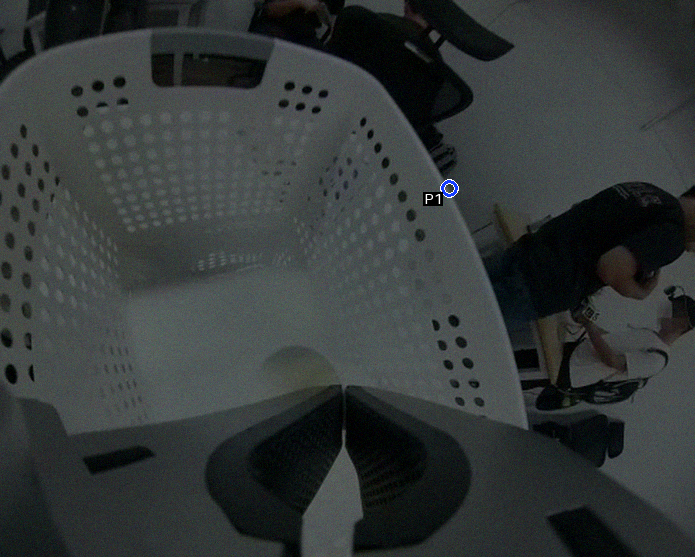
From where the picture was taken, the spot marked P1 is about 2.27 metres away.
